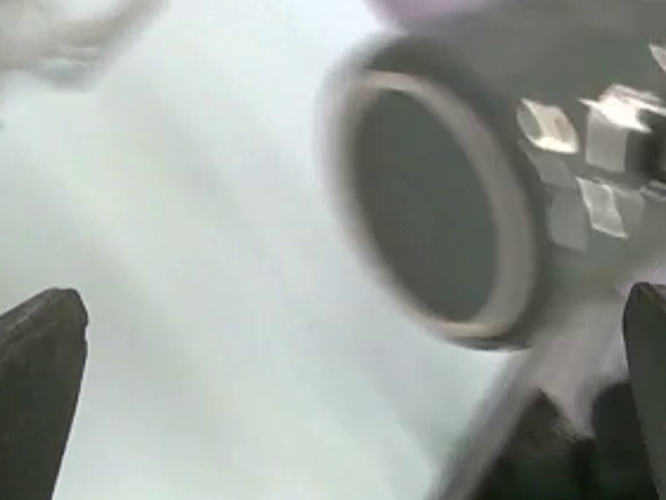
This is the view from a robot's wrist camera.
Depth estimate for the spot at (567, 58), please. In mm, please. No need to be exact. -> 215 mm.
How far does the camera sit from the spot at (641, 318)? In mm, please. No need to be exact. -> 143 mm.
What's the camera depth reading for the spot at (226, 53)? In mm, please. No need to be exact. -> 615 mm.
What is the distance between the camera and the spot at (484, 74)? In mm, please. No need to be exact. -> 207 mm.
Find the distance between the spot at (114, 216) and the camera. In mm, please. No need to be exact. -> 490 mm.
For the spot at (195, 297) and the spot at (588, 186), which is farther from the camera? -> The spot at (195, 297).
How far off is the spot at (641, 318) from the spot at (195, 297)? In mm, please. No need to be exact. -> 382 mm.
